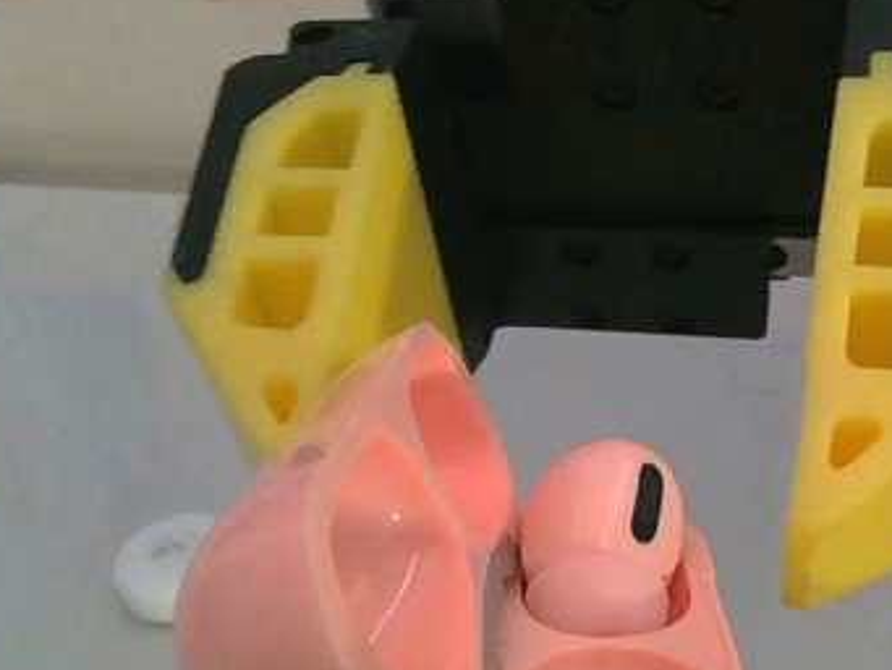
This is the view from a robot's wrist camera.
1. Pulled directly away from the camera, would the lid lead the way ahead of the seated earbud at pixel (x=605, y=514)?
No.
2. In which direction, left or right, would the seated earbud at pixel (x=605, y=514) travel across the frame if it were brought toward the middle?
Left.
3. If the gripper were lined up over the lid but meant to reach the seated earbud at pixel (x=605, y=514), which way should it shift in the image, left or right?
Right.
